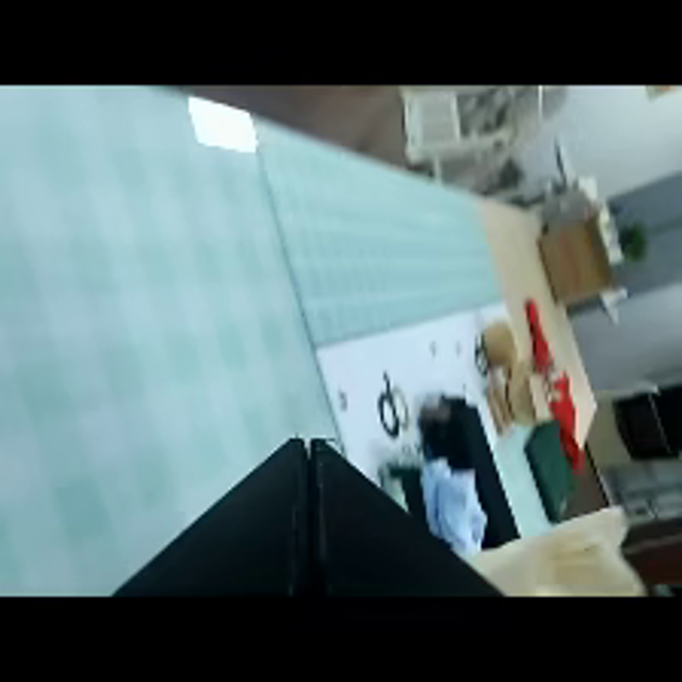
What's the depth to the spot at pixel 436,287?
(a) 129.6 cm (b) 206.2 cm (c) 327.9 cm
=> a
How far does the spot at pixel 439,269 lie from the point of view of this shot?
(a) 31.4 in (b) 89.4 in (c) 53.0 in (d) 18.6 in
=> c
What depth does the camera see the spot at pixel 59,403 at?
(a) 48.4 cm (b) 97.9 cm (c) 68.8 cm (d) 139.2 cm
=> a
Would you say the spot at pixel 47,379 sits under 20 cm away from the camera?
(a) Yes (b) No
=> b
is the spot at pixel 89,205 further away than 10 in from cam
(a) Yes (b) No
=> a
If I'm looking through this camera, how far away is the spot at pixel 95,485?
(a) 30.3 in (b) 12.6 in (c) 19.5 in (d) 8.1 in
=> c
